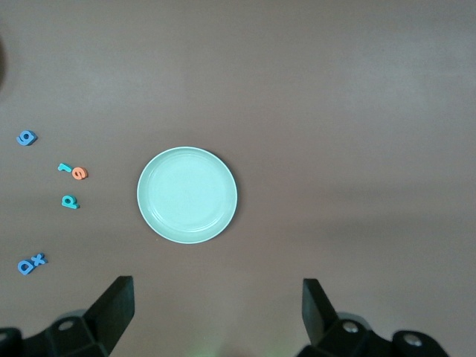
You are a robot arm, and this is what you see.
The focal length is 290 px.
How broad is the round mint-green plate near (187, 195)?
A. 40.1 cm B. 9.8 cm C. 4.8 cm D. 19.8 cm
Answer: D
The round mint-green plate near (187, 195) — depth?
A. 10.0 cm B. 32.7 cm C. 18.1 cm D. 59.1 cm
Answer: D
